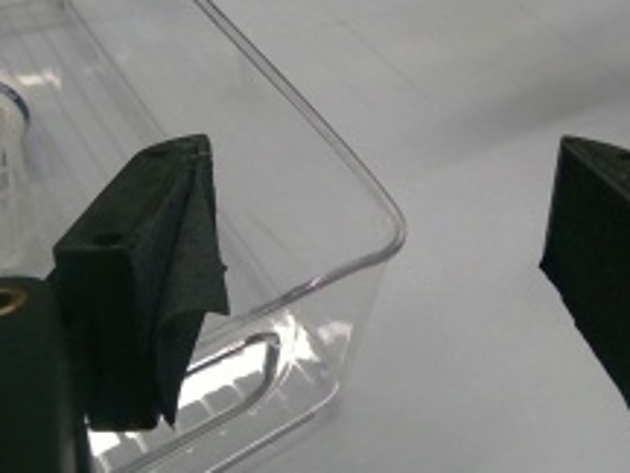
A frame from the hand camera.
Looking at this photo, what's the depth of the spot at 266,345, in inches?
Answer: 5.4 in
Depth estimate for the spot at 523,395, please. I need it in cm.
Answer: 20.7 cm
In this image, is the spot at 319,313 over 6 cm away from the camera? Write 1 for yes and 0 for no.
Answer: 1
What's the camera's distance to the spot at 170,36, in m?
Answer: 0.230 m
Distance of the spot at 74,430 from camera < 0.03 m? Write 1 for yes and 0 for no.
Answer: 0
